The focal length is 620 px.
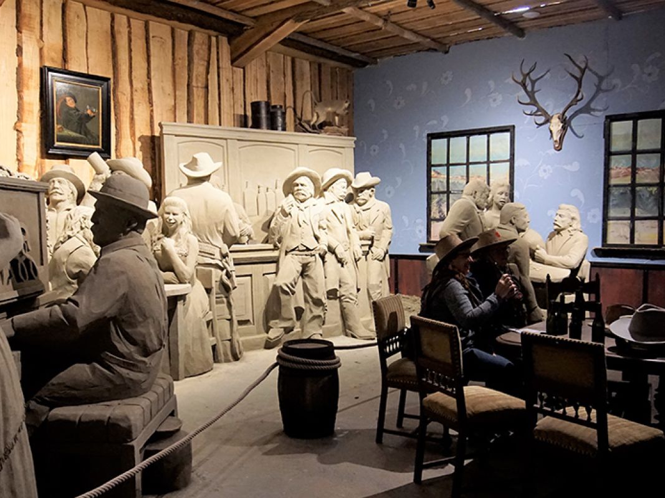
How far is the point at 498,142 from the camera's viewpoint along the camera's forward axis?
30.4 ft

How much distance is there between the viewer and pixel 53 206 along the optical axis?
585 centimetres

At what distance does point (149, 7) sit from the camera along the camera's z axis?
7.43 meters

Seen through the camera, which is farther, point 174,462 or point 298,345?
point 298,345

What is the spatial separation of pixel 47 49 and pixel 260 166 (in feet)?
9.58

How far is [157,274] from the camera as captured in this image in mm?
3398

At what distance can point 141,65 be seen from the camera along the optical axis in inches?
297

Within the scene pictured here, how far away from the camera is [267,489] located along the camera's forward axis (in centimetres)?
360

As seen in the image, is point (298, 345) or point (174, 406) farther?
point (298, 345)

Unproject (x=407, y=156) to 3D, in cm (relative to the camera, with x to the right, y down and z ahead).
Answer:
(121, -150, 1018)

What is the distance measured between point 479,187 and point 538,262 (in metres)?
1.13

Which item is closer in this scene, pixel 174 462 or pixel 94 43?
pixel 174 462

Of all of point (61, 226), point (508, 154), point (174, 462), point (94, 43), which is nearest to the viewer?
point (174, 462)

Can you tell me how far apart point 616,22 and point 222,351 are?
21.4ft

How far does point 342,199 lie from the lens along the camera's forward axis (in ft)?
26.3

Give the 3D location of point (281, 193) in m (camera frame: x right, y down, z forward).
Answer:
(-0.71, -0.76, 8.58)

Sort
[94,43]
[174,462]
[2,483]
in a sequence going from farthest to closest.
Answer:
[94,43] > [174,462] > [2,483]

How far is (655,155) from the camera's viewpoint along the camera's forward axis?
806 centimetres

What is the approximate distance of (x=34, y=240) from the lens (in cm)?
316

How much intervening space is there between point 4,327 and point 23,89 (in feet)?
14.5

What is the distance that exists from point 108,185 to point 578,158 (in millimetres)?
7073

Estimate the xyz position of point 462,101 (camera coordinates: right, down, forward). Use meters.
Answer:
(1.96, -2.24, 9.57)

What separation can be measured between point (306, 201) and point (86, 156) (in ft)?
8.44
